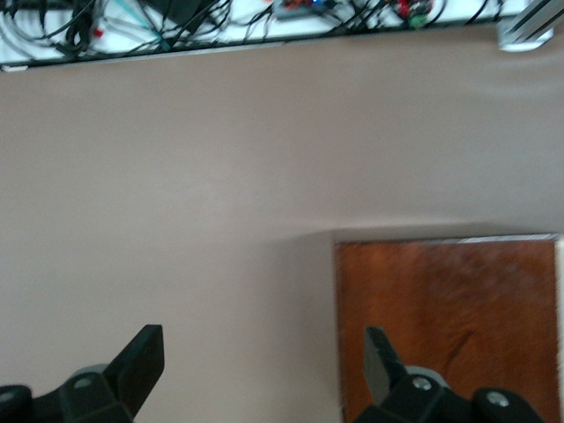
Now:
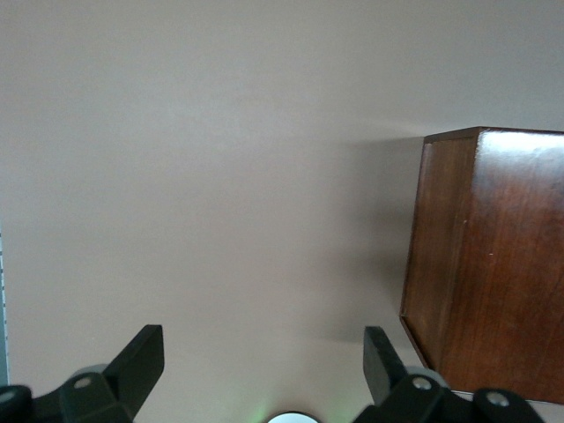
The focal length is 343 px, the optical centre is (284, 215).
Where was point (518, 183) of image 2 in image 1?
[382, 291]
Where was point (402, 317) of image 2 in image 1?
[343, 408]
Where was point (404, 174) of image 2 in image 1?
[319, 265]
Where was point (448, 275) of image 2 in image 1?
[342, 382]
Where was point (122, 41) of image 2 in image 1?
[52, 177]
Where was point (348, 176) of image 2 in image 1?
[267, 274]
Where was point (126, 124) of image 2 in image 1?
[62, 248]
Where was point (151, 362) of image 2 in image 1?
on the gripper
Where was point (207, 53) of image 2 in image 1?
[126, 178]
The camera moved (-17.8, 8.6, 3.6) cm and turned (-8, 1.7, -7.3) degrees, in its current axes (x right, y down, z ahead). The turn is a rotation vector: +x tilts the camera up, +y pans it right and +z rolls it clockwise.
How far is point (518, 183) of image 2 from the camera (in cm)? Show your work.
In image 1: (382, 291)
Lens distortion: small
Corrected for the turn = (382, 291) rotated by (8, -1.7, 7.3) degrees = (362, 252)
Parallax in x = 362 - 518 = -156 px
Pixels from centre = 362 - 284 = 78 px
Depth = (focal length · move right - pixels from centre · move ahead) / parallax = (343 · (-17.8) - 78 · 3.6) / (-156) = (-6105.4 - 280.8) / (-156) = -6386.2 / (-156) = 40.9 cm
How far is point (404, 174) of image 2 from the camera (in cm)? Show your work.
In image 1: (319, 265)
Lens distortion: small
Corrected for the turn = (319, 265) rotated by (8, -1.7, 7.3) degrees = (305, 220)
Parallax in x = 305 - 404 = -99 px
Pixels from centre = 305 - 284 = 21 px
Depth = (focal length · move right - pixels from centre · move ahead) / parallax = (343 · (-17.8) - 21 · 3.6) / (-99) = (-6105.4 - 75.6) / (-99) = -6181 / (-99) = 62.4 cm
